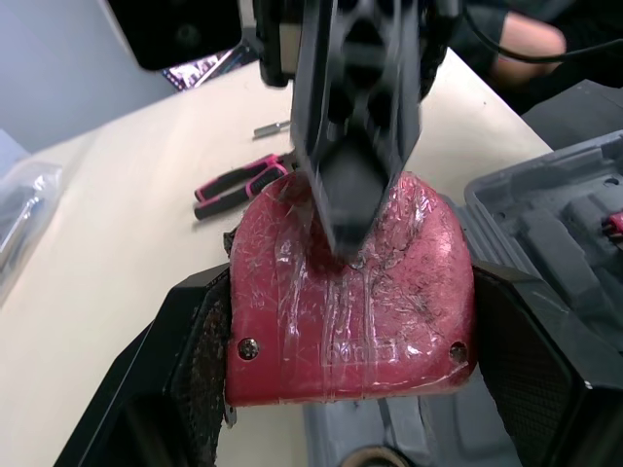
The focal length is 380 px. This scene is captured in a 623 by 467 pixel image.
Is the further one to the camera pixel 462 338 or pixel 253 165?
pixel 253 165

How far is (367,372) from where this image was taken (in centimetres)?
7.7

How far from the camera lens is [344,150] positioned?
7.4 centimetres

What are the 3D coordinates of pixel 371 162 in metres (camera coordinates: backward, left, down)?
(-0.074, -0.011, -0.014)

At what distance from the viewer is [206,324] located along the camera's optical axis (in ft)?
0.23

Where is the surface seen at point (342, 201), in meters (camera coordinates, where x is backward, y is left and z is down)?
(-0.073, -0.005, -0.006)

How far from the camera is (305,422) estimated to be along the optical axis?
0.20 metres

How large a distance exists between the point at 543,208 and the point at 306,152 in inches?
8.27

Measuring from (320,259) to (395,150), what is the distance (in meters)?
0.03

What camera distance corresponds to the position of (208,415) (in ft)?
0.23

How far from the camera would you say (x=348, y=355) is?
78 mm

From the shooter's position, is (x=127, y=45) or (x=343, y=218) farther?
(x=127, y=45)

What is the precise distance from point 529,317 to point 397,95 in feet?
0.15

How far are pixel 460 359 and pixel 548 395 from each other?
0.02 m

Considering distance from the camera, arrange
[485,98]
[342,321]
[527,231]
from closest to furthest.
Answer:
[342,321] < [527,231] < [485,98]

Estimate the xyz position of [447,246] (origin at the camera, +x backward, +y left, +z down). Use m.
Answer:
(-0.087, -0.030, 0.003)

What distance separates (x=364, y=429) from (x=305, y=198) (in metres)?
0.14

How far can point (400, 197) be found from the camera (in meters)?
0.09

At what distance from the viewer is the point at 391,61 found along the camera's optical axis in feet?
0.23

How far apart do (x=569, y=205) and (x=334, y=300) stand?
8.23 inches

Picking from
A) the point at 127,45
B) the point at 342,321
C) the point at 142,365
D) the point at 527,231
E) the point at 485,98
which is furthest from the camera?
the point at 485,98

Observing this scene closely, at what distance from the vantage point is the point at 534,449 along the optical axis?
0.06m

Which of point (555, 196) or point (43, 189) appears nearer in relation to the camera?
point (555, 196)
